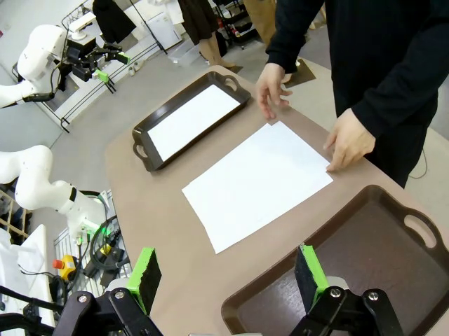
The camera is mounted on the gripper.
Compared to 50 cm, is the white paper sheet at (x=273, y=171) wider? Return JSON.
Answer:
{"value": false}
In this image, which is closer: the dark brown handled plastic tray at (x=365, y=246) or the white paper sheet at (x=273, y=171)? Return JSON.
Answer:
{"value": "dark brown handled plastic tray"}
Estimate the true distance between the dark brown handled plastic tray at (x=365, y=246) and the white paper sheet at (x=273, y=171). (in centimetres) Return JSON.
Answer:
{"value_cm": 27.1}
